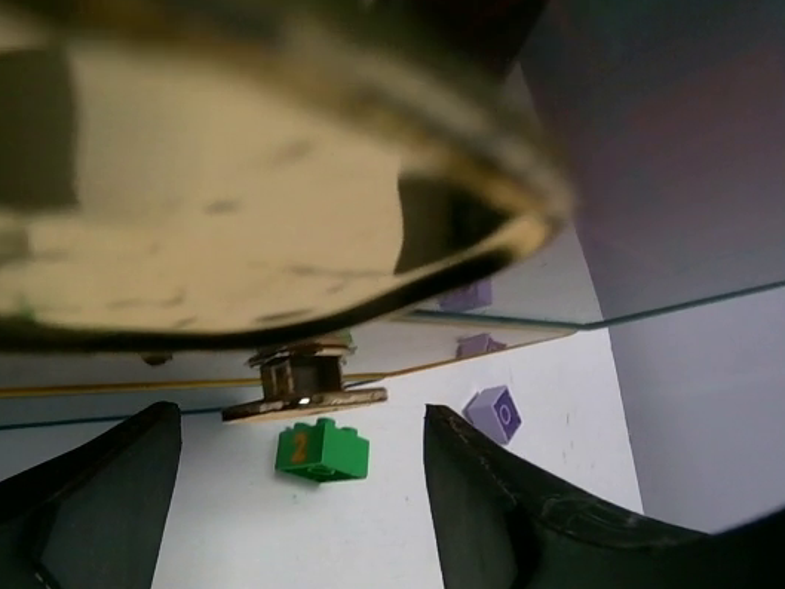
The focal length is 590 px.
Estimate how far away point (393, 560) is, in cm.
32.7
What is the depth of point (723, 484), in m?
0.633
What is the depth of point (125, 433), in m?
0.118
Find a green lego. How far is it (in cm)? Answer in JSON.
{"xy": [319, 453], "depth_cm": 26.5}
